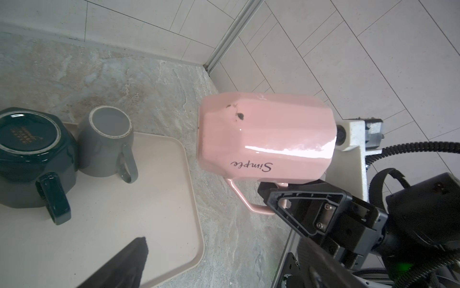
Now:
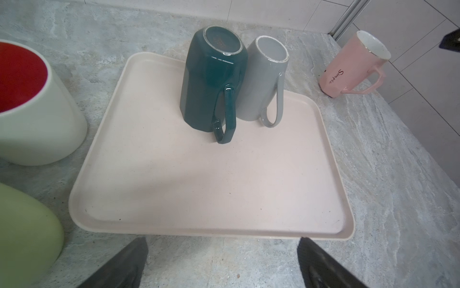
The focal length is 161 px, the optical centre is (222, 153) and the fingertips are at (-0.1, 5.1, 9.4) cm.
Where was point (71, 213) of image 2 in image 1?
out of view
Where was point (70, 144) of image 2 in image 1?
out of view
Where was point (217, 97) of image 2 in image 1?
[36, 186]
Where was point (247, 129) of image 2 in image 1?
[103, 186]
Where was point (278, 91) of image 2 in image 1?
[125, 157]
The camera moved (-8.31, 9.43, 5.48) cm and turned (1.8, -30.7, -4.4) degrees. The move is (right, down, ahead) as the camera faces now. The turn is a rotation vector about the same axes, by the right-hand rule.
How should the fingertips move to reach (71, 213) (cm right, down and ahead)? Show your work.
Same point in image 1: out of view, so can't triangulate
Depth by eye ≈ 15.9 cm
Right of the camera ≈ -14.9 cm
Down from the camera ≈ 5.6 cm
From the fingertips = (right, down, depth) - fingertips = (-14.9, 5.6, 15.9) - (-0.1, 5.1, 9.4) = (-14.8, 0.5, 6.5) cm
Between the fingers? no
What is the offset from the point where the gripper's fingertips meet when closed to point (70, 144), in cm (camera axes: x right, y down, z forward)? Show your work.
Same point in image 1: out of view, so can't triangulate
Depth by eye ≈ 18.1 cm
Right of the camera = (x - centre x) · depth / focal length = (70 - 222) · 18.1 / 161 = -17.1 cm
Down from the camera = (y - centre y) · depth / focal length = (144 - 153) · 18.1 / 161 = -1.0 cm
From the fingertips = (right, down, depth) - fingertips = (-17.1, -1.0, 18.1) - (-0.1, 5.1, 9.4) = (-17.0, -6.1, 8.7) cm
Between the fingers? no
